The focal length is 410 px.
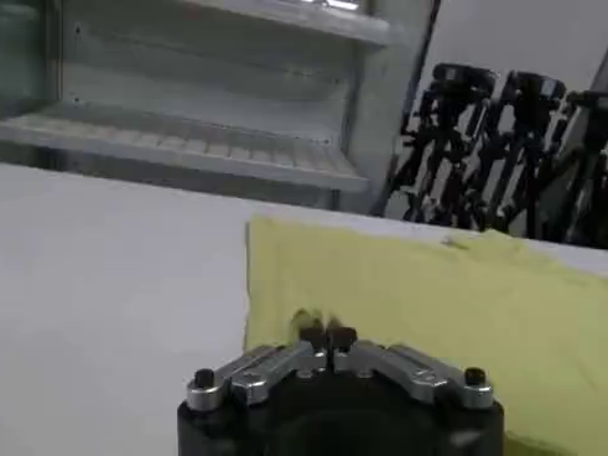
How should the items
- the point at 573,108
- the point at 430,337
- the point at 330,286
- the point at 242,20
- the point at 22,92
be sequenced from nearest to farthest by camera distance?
the point at 430,337, the point at 330,286, the point at 22,92, the point at 242,20, the point at 573,108

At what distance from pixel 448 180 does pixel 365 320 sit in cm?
87.6

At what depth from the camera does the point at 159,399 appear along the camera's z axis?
0.789ft

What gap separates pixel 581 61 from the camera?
164.3cm

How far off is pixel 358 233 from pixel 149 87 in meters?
1.005

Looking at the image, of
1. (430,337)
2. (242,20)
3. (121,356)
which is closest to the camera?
(121,356)

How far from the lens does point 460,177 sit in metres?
1.125

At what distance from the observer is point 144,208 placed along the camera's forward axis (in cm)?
49.1

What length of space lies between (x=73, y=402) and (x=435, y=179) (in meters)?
1.121

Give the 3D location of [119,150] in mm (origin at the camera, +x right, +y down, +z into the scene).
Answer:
(-437, -183, 965)

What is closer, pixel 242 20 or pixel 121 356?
pixel 121 356

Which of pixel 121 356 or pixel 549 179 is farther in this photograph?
pixel 549 179

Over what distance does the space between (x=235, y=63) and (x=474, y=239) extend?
965 mm

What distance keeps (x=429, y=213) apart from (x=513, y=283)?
74.3 cm

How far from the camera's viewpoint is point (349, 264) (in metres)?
0.454

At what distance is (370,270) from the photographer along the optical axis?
451 mm

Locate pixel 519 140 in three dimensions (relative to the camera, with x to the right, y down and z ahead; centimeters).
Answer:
(66.8, -27.0, 126.6)

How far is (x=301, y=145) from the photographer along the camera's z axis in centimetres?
129.3

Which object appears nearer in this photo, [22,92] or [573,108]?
[22,92]

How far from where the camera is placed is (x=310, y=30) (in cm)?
124.6

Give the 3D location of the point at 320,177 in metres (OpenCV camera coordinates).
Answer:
(0.041, -0.127, 1.041)

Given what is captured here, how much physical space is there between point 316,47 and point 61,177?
964 millimetres

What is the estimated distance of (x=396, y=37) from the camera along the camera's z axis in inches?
38.01
